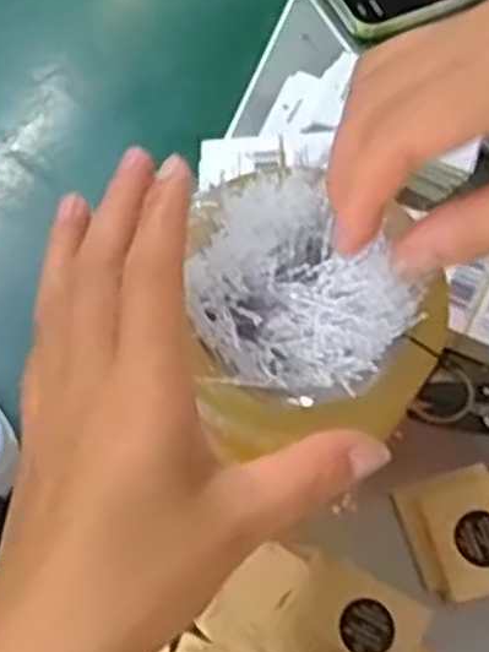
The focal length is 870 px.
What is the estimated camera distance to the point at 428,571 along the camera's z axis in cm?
38.2

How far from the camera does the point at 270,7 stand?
57.4cm

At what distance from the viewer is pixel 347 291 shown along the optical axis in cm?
29.0

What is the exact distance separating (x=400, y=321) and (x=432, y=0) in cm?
29.9

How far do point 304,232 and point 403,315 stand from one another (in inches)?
1.71

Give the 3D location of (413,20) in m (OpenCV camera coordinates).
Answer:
(0.098, -0.179, 0.501)

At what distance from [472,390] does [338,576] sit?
10.7 centimetres

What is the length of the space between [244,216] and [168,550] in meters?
0.12

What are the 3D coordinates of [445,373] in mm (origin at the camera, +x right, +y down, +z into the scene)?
(97, 22, 430)

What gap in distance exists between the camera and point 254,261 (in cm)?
29.5

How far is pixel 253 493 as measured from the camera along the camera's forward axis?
252mm

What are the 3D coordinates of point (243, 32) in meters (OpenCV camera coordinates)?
(-0.001, -0.199, 0.577)

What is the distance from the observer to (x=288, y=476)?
257mm

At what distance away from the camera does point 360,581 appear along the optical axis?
0.38 meters

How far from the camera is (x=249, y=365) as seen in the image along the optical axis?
0.29 m

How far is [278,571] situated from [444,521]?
0.07 metres

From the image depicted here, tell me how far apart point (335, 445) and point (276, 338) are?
4.5 centimetres

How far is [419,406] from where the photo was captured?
415mm
